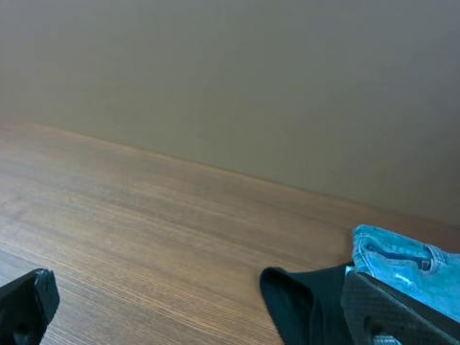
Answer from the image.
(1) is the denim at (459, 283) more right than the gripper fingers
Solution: yes
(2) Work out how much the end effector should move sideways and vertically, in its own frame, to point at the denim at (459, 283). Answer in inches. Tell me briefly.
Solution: You'd move 11.5 in right and 7.5 in down.
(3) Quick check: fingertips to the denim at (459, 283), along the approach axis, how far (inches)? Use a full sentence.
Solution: In the gripper's forward direction, the gap from the tips to the denim at (459, 283) measures 7.7 in.
